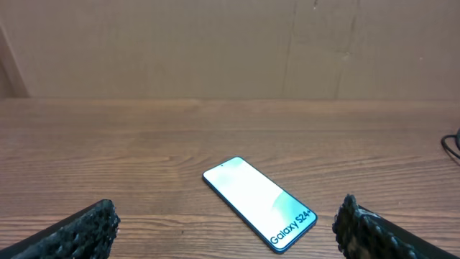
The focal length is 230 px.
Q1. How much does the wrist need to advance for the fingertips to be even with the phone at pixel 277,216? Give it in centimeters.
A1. 14.0 centimeters.

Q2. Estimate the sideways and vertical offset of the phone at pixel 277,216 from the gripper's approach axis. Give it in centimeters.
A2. 5.7 centimeters to the right and 14.9 centimeters down.

